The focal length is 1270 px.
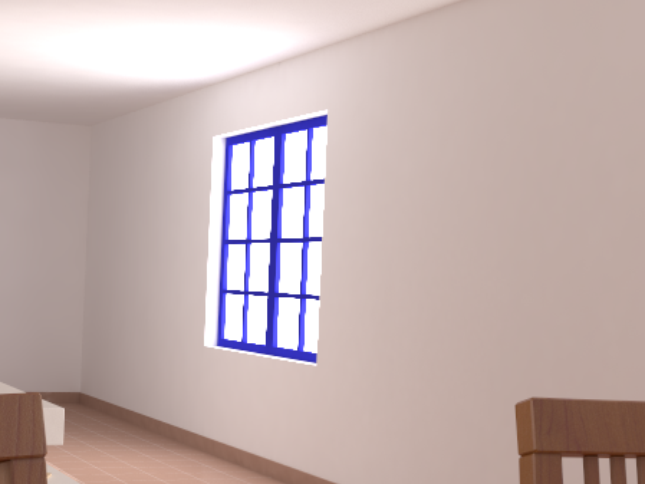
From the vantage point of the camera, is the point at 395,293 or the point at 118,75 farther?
the point at 118,75

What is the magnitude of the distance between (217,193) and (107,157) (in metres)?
2.50

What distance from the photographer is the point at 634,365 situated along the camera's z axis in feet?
15.7

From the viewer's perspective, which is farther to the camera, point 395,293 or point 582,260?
point 395,293

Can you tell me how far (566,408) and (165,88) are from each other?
7.88 meters

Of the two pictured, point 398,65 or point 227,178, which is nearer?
point 398,65

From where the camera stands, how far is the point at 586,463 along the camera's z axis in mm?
1319

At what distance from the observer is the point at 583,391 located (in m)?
5.05

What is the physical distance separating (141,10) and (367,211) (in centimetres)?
155

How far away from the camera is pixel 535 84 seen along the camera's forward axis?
546 cm

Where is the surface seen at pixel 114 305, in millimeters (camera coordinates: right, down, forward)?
(-1738, 527, 10524)

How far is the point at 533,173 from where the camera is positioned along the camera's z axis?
5.43 m

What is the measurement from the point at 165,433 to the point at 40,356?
7.85 ft

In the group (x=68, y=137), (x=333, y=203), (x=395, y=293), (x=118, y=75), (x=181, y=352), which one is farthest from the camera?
(x=68, y=137)

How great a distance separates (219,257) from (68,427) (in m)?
1.93

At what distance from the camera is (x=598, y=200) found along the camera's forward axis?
16.5 feet

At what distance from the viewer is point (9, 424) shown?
41.7 inches

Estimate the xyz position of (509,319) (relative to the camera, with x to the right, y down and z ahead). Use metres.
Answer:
(0.79, 0.33, 5.52)

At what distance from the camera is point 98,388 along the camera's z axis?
35.5 feet

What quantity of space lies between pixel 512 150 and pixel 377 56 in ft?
4.48

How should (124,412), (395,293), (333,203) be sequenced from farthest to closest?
(124,412), (333,203), (395,293)

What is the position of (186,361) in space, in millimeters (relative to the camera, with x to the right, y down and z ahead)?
(-967, 845, 8955)

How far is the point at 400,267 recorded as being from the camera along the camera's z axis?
636 centimetres
